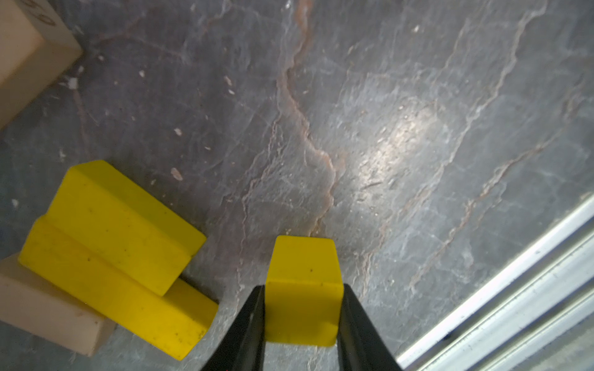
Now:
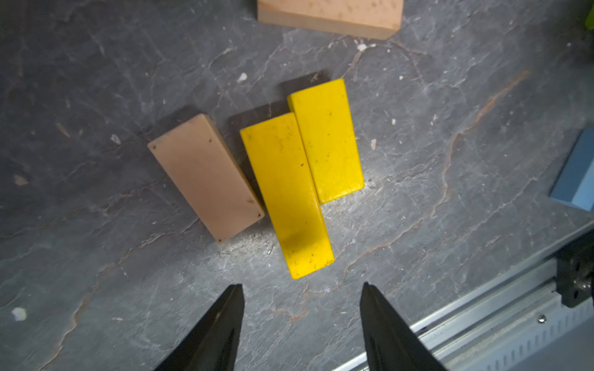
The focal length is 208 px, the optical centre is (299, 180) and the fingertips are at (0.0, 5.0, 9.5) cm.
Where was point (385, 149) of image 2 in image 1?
[195, 170]
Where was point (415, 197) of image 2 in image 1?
[286, 197]
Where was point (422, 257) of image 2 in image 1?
[361, 263]
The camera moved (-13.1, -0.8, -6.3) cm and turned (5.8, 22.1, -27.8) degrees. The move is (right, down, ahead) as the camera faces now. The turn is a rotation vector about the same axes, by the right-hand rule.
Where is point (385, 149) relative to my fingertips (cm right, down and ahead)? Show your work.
Match in image 1: (195, 170)
Lens distortion: small
Without the rotation = (195, 170) rotated by (-5.8, -22.1, 27.8) degrees = (89, 105)
Shift in x = 89 − 385 = -296 px
Pixels from centre = 89 − 299 = -210 px
Depth = (focal length × move right − pixels from centre × move ahead) ÷ shift = (208 × (-13.1) − (-210) × (-6.3)) ÷ (-296) = (-2724.8 − 1323) ÷ (-296) = -4047.8 ÷ (-296) = 13.7 cm
Right of the camera = (x − centre x) × depth ÷ focal length = (385 − 299) × 13.7 ÷ 208 = 5.7 cm
Down from the camera = (y − centre y) × depth ÷ focal length = (149 − 180) × 13.7 ÷ 208 = -2.0 cm
Offset = (right, down, depth) − fingertips = (5.7, -2.0, 13.7) − (0.0, 5.0, 9.5) = (5.7, -7.0, 4.2) cm
Is that point where the fingertips would close? no
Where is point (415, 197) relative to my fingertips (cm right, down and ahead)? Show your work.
Match in image 1: (286, 197)
Lens distortion: small
Without the rotation = (286, 197) rotated by (-5.8, -22.1, 27.8) degrees = (189, 191)
Shift in x = 189 − 415 = -226 px
Pixels from centre = 189 − 299 = -110 px
Depth = (focal length × move right − pixels from centre × move ahead) ÷ shift = (208 × (-13.1) − (-110) × (-6.3)) ÷ (-226) = (-2724.8 − 693) ÷ (-226) = -3417.8 ÷ (-226) = 15.1 cm
Right of the camera = (x − centre x) × depth ÷ focal length = (415 − 299) × 15.1 ÷ 208 = 8.4 cm
Down from the camera = (y − centre y) × depth ÷ focal length = (197 − 180) × 15.1 ÷ 208 = 1.2 cm
Offset = (right, down, depth) − fingertips = (8.4, 1.2, 15.1) − (0.0, 5.0, 9.5) = (8.4, -3.8, 5.6) cm
Is that point where the fingertips would close? no
